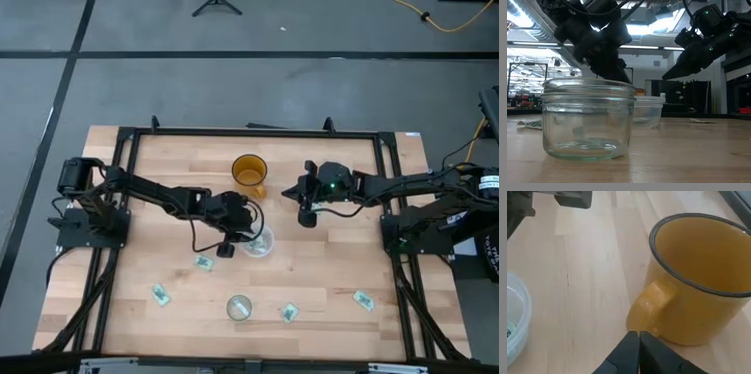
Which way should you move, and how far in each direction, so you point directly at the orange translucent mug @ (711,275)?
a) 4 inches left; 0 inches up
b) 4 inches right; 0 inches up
b
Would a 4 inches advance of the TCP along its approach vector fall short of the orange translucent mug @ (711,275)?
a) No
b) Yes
b
